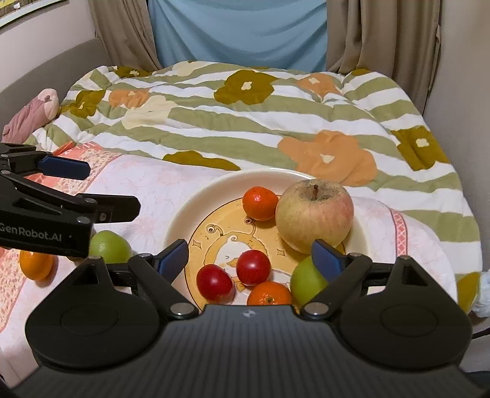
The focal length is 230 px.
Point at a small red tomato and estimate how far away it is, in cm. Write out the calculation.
Position in the image: (252, 264)
Endpoints: (236, 267), (271, 267)
Size in the image = 271 − 236 = 35 px
Real size ≈ 3.0 cm
Distance from the camera = focal length × real size / size in the image = 230 × 3.0 / 35 = 19.7 cm
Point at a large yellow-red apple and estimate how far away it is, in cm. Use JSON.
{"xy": [314, 209], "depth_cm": 17.8}
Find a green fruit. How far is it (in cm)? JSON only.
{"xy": [307, 282], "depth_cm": 15.5}
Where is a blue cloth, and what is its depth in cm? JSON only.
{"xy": [273, 33], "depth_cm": 111.9}
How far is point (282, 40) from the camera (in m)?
1.135
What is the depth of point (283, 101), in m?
0.721
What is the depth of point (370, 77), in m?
0.808
